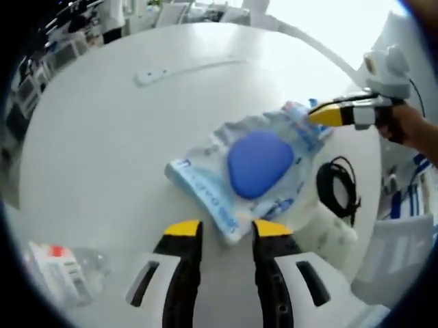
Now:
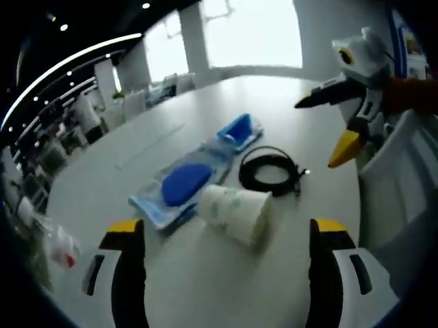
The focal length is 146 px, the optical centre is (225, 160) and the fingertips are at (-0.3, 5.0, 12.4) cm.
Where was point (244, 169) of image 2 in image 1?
[325, 175]
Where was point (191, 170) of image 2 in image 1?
[273, 145]
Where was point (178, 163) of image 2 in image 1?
[254, 125]
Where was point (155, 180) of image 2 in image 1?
[215, 137]
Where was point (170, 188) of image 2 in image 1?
[242, 165]
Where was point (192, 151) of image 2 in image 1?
[272, 113]
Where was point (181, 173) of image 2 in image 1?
[259, 143]
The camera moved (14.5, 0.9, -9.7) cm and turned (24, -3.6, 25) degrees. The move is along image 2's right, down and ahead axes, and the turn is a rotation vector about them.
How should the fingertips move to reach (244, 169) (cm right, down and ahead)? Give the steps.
In image 1: (325, 175)
Lens distortion: too large to triangulate
Depth ≈ 26.9 cm
Right of the camera = (x - centre x) × depth / focal length = (244 - 225) × 26.9 / 146 = 3.5 cm
Down from the camera = (y - centre y) × depth / focal length = (169 - 160) × 26.9 / 146 = 1.7 cm
From the fingertips = (right, down, depth) - fingertips = (3.5, 1.7, 26.9) - (-0.3, 5.0, 12.4) = (3.8, -3.3, 14.5) cm
Between the fingers? no
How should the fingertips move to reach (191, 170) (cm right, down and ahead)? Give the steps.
In image 1: (273, 145)
Lens distortion: small
Corrected for the turn = (273, 145) rotated by (-24, 3.6, -25) degrees = (286, 184)
Shift in x = 286 - 191 = 95 px
Pixels from centre = 286 - 225 = 61 px
Depth = (focal length × move right - pixels from centre × move ahead) / shift = (146 × 14.5 - 61 × (-9.7)) / 95 = (2117 - (-591.7)) / 95 = 2708.7 / 95 = 28.5 cm
Right of the camera = (x - centre x) × depth / focal length = (191 - 225) × 28.5 / 146 = -6.6 cm
Down from the camera = (y - centre y) × depth / focal length = (170 - 160) × 28.5 / 146 = 2.0 cm
From the fingertips = (right, down, depth) - fingertips = (-6.6, 2.0, 28.5) - (-0.3, 5.0, 12.4) = (-6.3, -3.0, 16.1) cm
Between the fingers? no
